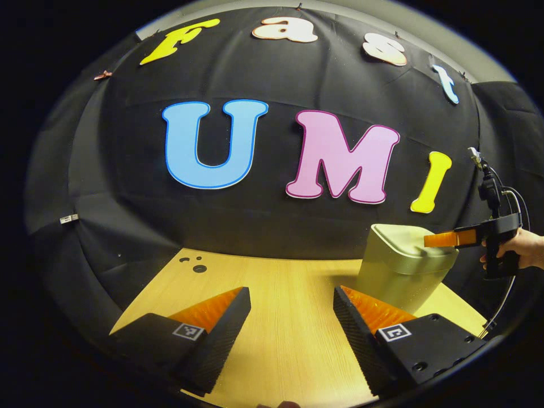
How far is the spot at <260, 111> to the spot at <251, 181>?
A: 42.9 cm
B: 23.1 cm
B
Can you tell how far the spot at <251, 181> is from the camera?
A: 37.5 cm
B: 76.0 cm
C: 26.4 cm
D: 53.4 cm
D
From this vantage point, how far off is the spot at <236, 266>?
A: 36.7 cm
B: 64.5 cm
B
